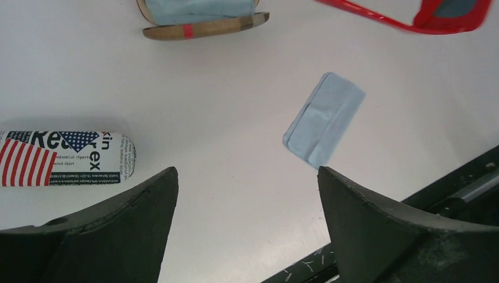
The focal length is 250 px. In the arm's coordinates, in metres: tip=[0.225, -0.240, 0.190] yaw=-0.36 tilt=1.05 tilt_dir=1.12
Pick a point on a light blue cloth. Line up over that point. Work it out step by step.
Light blue cloth: pixel (314, 134)
Where the gripper would land: (227, 179)
Error right in the image: about 0.120 m
Error up in the image: about 0.062 m
Image right, in the arm's axes = (cos(yaw), sin(yaw)) = (cos(-0.36), sin(-0.36)) = (0.936, -0.352)
Image up, in the arm's axes = (-sin(yaw), cos(yaw)) = (0.352, 0.936)
Move = error right * image right + error up * image up = 0.120 * (0.936, -0.352) + 0.062 * (0.352, 0.936) = (0.134, 0.016) m
Goal = tip + move = (0.225, -0.240) + (0.134, 0.016) = (0.359, -0.224) m
Length of the move = sqrt(0.134^2 + 0.016^2) = 0.135 m
Lined up before the move (within 0.02 m)? 0.135 >= 0.02, so no
